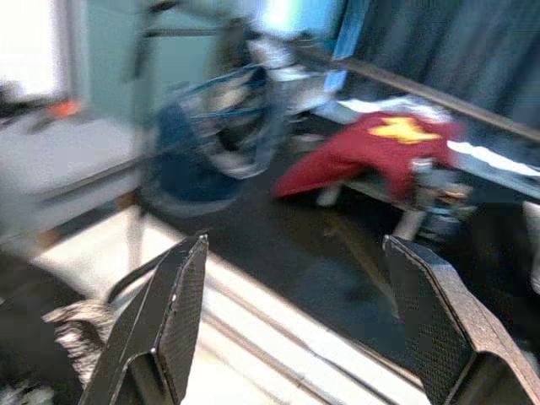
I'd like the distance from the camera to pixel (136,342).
Estimated at 6.9cm.
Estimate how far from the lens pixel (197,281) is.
It's about 9.7cm away.
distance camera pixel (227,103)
It's about 65.2cm away.
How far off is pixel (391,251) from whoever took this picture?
It's 10.7cm away.
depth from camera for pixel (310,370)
About 97.9cm from the camera.
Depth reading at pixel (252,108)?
Roughly 65.7cm.
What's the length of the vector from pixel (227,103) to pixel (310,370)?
They're about 77.4cm apart.
